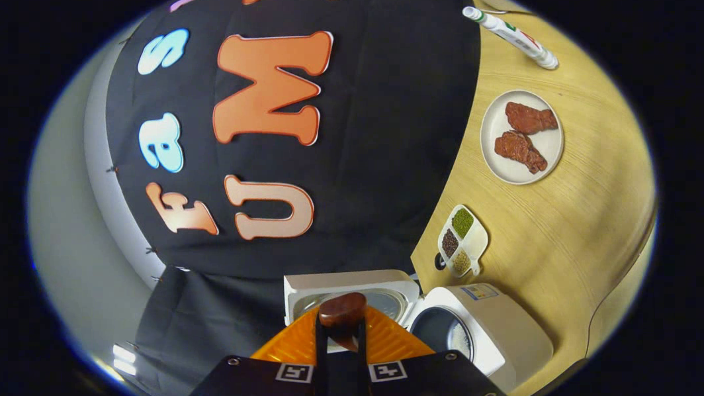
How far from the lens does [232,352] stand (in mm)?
510

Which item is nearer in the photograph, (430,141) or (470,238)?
(470,238)

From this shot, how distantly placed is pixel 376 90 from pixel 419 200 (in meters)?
0.453

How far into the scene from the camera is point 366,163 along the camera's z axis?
2.079 ft

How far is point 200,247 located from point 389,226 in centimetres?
88.8

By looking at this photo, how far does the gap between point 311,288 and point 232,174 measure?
21.58 inches

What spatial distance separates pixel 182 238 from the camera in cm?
76.5

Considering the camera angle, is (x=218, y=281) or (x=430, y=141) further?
(x=218, y=281)

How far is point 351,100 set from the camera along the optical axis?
1.688 feet

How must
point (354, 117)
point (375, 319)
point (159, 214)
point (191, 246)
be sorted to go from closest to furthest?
point (375, 319) < point (354, 117) < point (159, 214) < point (191, 246)

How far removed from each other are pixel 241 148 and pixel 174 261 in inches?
38.20

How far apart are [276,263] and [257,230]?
23.6 cm

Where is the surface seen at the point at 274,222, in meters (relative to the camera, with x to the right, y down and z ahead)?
(-0.289, 0.103, 0.749)

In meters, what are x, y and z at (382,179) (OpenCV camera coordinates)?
(0.099, -0.067, 0.676)

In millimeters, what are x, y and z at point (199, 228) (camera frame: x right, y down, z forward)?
(-654, 136, 734)

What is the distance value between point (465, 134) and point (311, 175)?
1.563 feet

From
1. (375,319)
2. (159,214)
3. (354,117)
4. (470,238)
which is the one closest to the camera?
(375,319)

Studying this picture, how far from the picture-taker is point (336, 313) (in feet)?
0.344

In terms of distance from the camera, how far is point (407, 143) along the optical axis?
60.4 centimetres

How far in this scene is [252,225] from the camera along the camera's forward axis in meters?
0.748

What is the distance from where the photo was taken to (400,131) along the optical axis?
0.580 m

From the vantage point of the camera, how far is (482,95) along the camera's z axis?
0.407 metres

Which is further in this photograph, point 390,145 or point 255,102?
point 390,145
